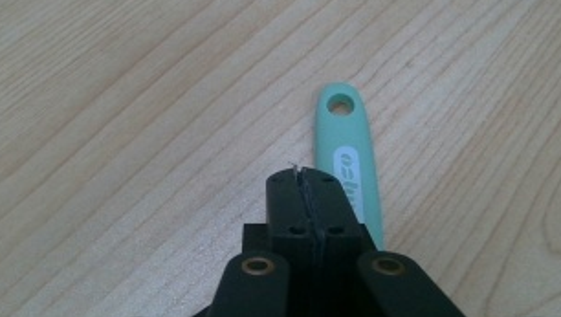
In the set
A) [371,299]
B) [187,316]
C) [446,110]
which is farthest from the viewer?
[446,110]

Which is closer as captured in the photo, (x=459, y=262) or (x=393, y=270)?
(x=393, y=270)

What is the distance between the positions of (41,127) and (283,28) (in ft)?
0.291

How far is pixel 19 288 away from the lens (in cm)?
11.1

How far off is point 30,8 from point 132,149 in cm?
7.4

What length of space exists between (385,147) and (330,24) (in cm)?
4.8

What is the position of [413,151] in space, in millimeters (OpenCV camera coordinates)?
(40, -2, 123)

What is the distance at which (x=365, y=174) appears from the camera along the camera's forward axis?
0.116m

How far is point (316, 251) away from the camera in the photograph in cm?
7.7

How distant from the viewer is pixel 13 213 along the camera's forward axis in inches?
4.68

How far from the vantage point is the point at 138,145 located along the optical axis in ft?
0.413

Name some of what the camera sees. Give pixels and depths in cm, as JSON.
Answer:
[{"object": "mint-green utensil handle", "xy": [347, 154], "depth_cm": 11.5}]

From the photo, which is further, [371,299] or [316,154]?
[316,154]

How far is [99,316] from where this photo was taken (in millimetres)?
108

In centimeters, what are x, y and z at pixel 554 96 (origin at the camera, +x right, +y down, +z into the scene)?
(8.5, -1.9, 12.9)

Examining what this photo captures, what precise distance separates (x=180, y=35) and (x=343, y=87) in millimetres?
60

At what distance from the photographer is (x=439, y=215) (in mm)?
116

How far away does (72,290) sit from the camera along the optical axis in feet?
0.362
